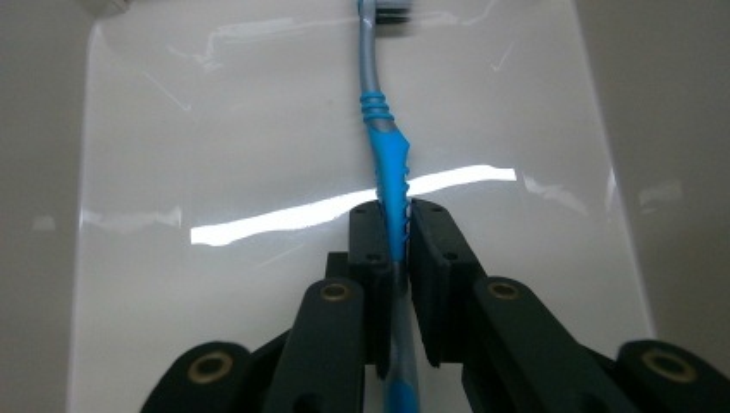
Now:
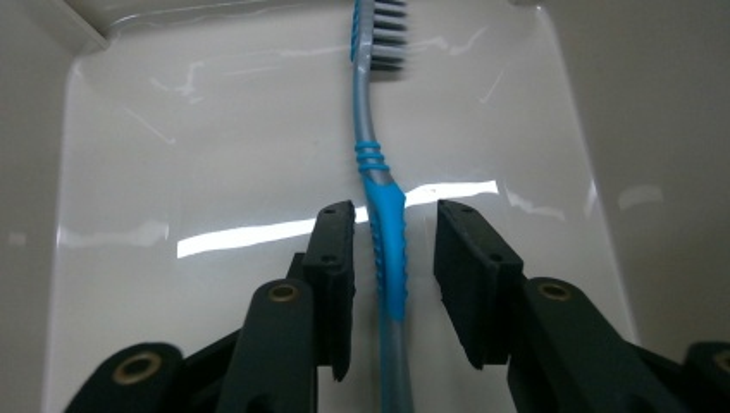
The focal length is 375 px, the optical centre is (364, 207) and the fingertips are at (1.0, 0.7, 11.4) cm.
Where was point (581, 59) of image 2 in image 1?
[598, 35]
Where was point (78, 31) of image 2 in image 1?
out of view
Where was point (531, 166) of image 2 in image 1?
[547, 151]
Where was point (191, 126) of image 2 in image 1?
[208, 94]
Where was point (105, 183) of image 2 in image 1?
[125, 159]
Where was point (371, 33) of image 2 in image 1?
out of view
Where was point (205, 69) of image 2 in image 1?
[223, 37]
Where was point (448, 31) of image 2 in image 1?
[459, 3]
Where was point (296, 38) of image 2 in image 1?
[308, 6]
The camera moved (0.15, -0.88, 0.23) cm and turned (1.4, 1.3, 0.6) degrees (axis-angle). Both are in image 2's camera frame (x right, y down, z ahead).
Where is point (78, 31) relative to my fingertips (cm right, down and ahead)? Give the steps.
Same point in image 1: out of view, so can't triangulate
Depth ≈ 12.3 cm
Right of the camera = (x - centre x) × depth / focal length = (78 - 364) × 12.3 / 375 = -9.4 cm
Down from the camera = (y - centre y) × depth / focal length = (31 - 207) × 12.3 / 375 = -5.8 cm
Offset = (right, down, depth) - fingertips = (-9.4, -5.8, 12.3) - (1.0, 0.7, 11.4) = (-10.4, -6.5, 0.9) cm
Between the fingers? no
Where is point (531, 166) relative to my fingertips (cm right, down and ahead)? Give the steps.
Same point in image 1: (547, 151)
Lens distortion: small
With the camera's turn undone = (547, 151) rotated by (-1.4, -1.3, -0.6) degrees = (535, 159)
Parallax in y = 159 - 166 = -7 px, too small to triangulate
Depth ≈ 11.9 cm
Right of the camera = (x - centre x) × depth / focal length = (531 - 364) × 11.9 / 375 = 5.3 cm
Down from the camera = (y - centre y) × depth / focal length = (166 - 207) × 11.9 / 375 = -1.3 cm
Offset = (right, down, depth) - fingertips = (5.3, -1.3, 11.9) - (1.0, 0.7, 11.4) = (4.3, -2.0, 0.5) cm
Between the fingers? maybe
